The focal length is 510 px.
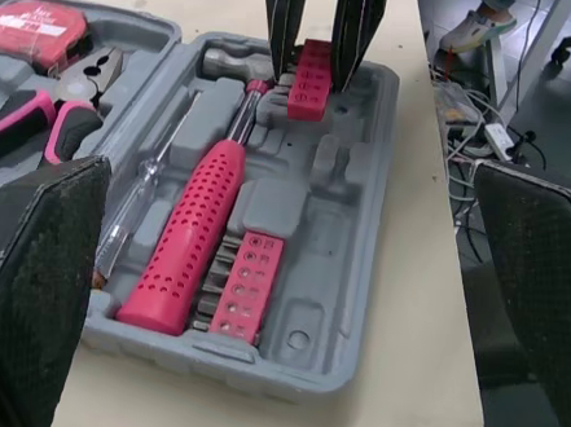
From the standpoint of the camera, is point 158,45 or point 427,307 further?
point 158,45

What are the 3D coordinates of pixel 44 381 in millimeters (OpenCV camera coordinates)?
(-34, 23, 70)

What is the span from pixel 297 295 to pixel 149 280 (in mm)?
55

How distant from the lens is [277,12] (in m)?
0.244

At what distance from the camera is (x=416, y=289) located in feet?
0.697

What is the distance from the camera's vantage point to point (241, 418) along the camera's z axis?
169 mm

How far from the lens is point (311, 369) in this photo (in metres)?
0.175

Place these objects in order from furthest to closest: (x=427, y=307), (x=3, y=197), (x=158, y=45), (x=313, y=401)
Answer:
(x=158, y=45)
(x=427, y=307)
(x=313, y=401)
(x=3, y=197)

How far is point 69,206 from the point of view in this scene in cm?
7.9

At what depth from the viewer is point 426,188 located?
0.833 feet

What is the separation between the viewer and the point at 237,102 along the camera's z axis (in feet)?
0.865

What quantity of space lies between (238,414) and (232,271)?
0.049 meters

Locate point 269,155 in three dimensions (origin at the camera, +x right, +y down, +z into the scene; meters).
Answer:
(-0.008, -0.028, 0.245)

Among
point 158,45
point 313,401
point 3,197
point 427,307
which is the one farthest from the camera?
point 158,45

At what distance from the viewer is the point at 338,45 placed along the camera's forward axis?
238 mm

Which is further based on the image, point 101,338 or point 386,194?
point 386,194

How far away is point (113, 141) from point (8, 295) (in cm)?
18.3

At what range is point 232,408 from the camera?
171 mm

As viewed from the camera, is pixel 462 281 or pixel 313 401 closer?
pixel 313 401

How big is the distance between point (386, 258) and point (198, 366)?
0.098 metres

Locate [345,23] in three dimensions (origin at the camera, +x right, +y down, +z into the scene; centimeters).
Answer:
(2.8, -8.9, 23.6)

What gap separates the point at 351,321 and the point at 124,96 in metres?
0.164

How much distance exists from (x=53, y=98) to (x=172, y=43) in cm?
7.9
